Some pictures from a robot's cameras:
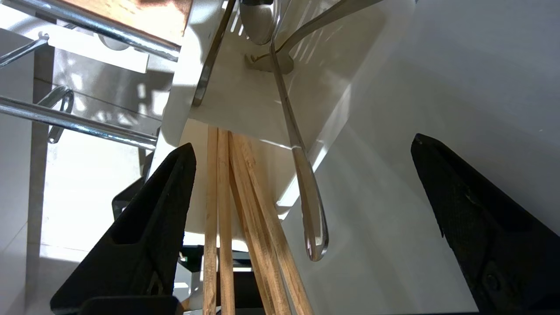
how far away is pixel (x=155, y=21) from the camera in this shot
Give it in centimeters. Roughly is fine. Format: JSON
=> {"estimate_cm": 10}
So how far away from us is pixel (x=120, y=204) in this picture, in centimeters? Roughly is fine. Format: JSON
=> {"estimate_cm": 62}
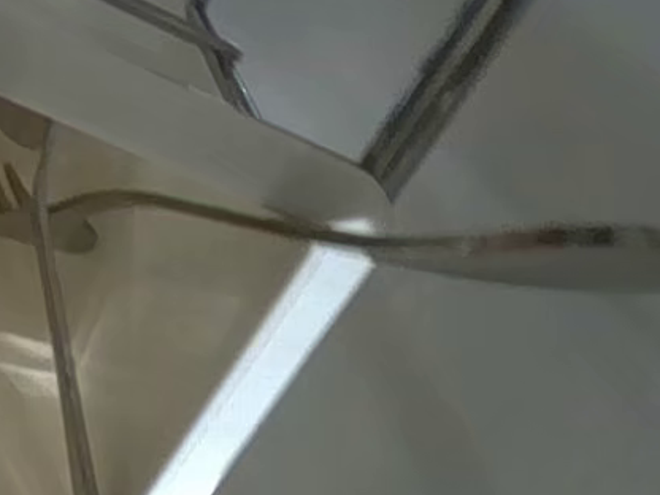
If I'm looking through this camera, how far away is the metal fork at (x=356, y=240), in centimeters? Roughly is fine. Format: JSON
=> {"estimate_cm": 15}
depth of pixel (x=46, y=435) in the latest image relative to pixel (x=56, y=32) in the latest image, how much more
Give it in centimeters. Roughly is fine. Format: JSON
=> {"estimate_cm": 5}
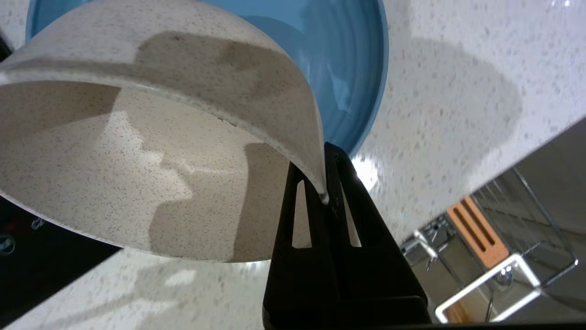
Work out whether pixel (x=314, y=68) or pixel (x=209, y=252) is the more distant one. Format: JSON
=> {"estimate": "pixel (x=314, y=68)"}
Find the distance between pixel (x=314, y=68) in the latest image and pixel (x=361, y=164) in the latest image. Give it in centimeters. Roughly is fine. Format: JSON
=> {"estimate_cm": 7}
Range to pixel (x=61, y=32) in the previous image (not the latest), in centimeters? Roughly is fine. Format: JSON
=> {"estimate_cm": 13}
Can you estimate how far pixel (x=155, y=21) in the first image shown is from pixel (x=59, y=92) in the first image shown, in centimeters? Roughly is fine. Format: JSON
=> {"estimate_cm": 76}
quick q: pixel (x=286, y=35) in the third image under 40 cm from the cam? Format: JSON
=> {"estimate": true}
